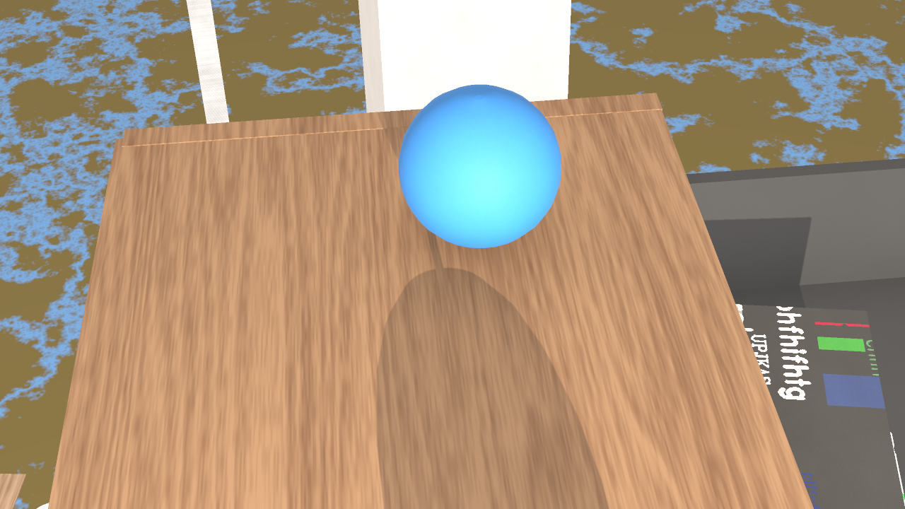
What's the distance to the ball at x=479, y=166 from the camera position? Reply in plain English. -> The range from the camera to the ball at x=479, y=166 is 520 mm.
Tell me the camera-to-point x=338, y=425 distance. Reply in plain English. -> The range from the camera to point x=338, y=425 is 488 mm.
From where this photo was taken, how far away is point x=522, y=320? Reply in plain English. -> Point x=522, y=320 is at a depth of 530 mm.
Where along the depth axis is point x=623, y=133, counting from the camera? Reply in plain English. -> The distance from the camera to point x=623, y=133 is 628 mm.
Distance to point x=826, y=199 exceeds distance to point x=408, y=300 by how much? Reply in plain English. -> Point x=826, y=199 is more remote from the camera than point x=408, y=300 by 124 mm.
